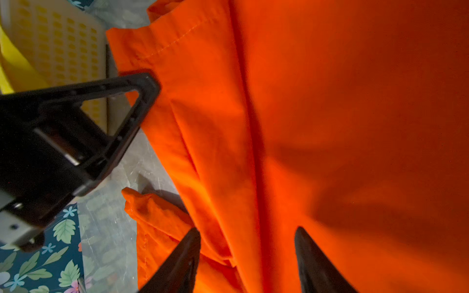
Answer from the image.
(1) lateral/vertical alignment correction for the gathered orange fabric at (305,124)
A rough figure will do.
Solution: The move is 0.04 m to the right and 0.05 m up.
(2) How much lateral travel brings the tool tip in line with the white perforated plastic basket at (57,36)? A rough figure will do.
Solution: Should be 0.26 m to the left.
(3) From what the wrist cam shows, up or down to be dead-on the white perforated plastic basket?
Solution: The gripper should go up.
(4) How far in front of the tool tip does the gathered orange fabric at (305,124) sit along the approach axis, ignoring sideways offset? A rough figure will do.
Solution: 0.04 m along the approach axis.
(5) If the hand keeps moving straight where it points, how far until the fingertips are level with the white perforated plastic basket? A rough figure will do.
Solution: It's 0.20 m.
